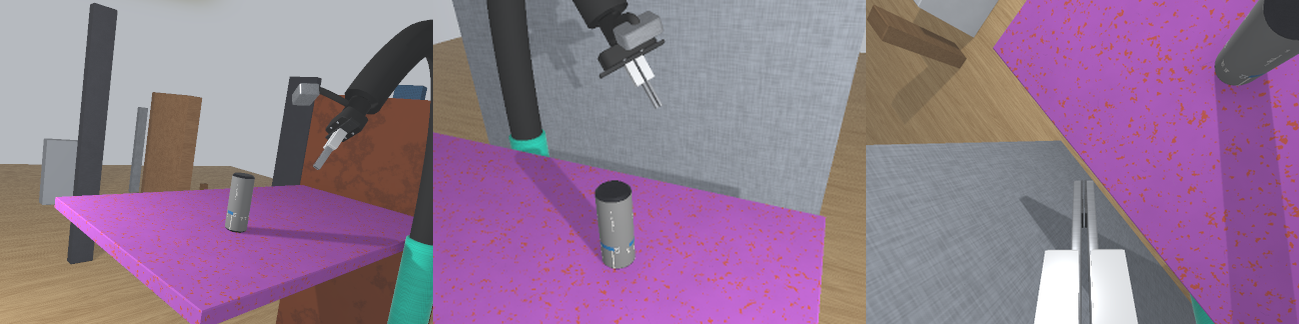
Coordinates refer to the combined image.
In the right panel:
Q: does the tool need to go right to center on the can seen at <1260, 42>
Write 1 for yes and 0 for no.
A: 1
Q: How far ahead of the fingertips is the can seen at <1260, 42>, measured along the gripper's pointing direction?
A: The can seen at <1260, 42> is 3 inches ahead.
